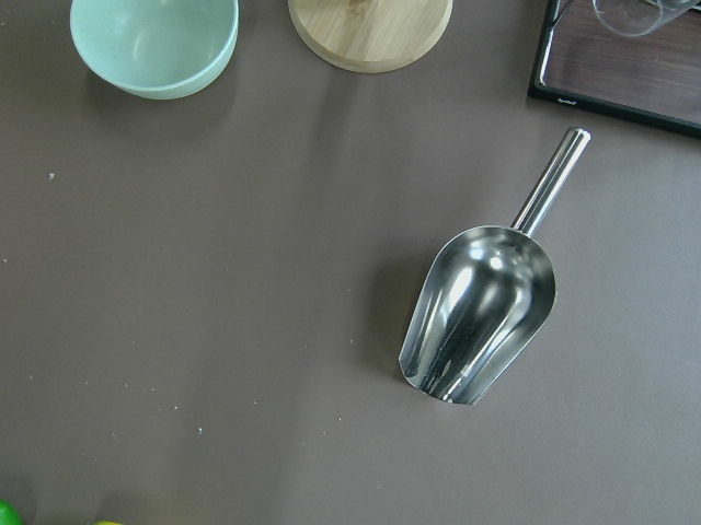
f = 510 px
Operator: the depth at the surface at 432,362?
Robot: 405 mm
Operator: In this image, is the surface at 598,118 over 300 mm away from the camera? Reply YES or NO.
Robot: YES
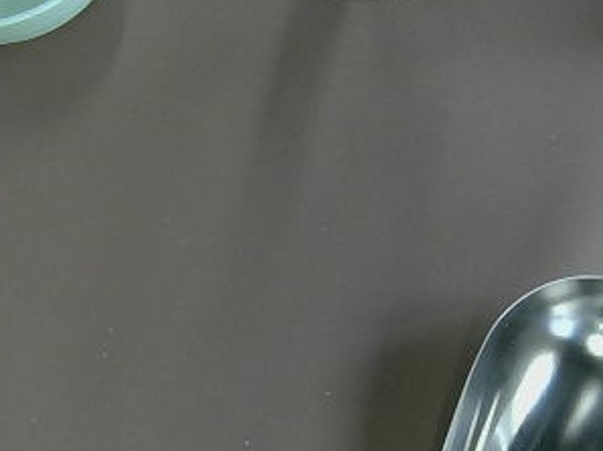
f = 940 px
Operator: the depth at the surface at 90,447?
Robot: 420 mm
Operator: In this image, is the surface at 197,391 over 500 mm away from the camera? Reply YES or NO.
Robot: NO
